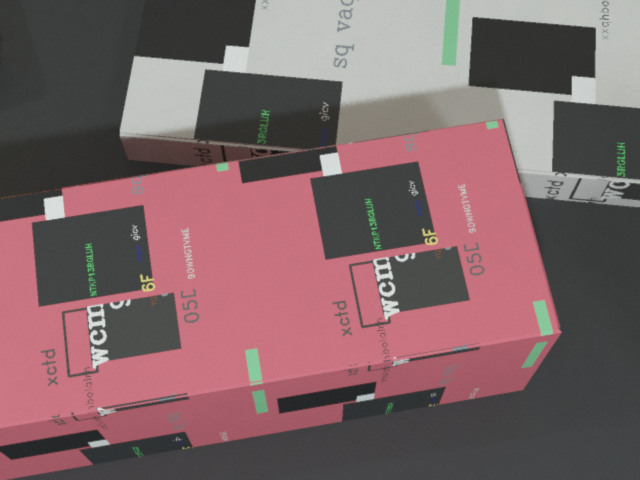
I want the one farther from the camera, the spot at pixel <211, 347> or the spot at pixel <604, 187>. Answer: the spot at pixel <604, 187>
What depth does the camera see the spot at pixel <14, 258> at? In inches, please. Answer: 13.3 in
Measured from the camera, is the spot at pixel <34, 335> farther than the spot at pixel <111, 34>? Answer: no
